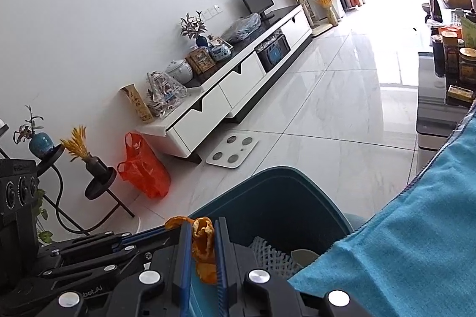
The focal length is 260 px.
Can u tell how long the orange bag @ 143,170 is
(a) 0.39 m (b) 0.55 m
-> a
